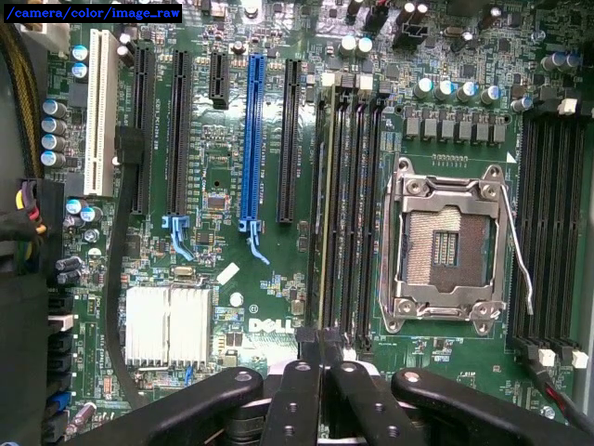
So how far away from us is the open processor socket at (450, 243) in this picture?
21.6 centimeters
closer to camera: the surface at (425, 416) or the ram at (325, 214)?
the surface at (425, 416)
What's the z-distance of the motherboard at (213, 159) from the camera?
20.7 centimeters
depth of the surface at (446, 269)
21.5 centimeters
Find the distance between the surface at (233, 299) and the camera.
20.9 centimeters
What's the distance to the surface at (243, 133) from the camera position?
20.7 centimeters
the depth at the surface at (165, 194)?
20.6 centimeters
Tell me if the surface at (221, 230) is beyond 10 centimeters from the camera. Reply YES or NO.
YES
